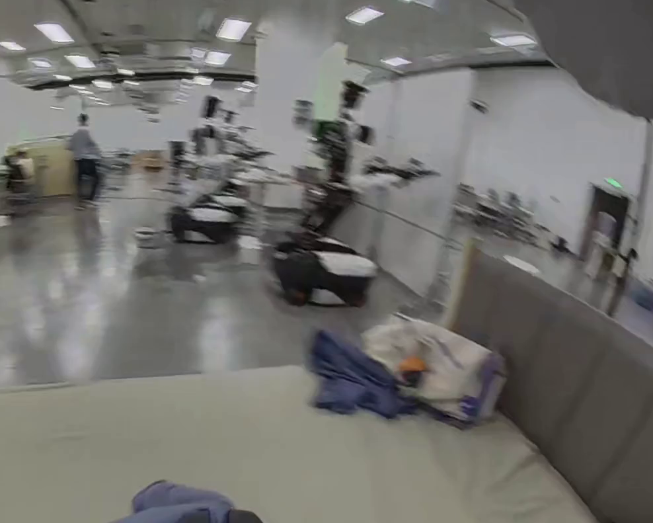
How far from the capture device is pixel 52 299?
2.138m

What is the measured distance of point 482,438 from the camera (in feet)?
2.560

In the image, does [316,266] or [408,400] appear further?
[316,266]

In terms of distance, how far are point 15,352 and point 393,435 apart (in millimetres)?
1928

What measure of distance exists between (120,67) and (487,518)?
801.5 centimetres

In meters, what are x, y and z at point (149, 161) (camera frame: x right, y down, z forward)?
(-2.941, -1.881, 5.998)

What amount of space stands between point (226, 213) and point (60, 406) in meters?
3.434

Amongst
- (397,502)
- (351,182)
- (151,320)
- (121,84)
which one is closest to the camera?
(397,502)

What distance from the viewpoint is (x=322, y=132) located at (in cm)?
254.2

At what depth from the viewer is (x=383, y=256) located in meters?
3.536

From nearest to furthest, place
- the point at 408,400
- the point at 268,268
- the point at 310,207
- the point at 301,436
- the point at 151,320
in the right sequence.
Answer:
the point at 301,436 < the point at 408,400 < the point at 151,320 < the point at 310,207 < the point at 268,268

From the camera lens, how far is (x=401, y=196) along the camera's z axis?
324.5cm

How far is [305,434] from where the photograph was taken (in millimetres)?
704

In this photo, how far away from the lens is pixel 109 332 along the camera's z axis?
6.000 feet

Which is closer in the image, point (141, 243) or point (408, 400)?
point (408, 400)

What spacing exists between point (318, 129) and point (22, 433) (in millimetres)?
2481

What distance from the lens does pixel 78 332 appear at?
1783 mm

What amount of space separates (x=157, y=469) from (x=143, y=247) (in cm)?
348.5

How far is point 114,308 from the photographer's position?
214.1cm

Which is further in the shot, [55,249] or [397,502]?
[55,249]

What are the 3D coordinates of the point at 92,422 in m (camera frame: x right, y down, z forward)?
(-0.459, 0.311, 0.589)

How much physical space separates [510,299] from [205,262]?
110.97 inches

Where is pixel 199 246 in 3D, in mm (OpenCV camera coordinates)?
(-1280, -177, 3731)
